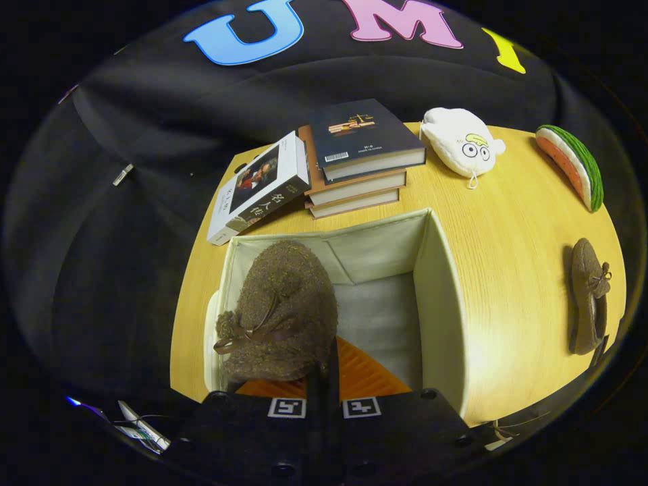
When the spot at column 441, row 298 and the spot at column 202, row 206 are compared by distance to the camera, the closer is the spot at column 441, row 298.
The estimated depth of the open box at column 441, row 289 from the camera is 15.9 centimeters.
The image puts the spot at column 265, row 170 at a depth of 38.9 centimeters.
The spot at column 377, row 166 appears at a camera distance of 31.4 centimeters.
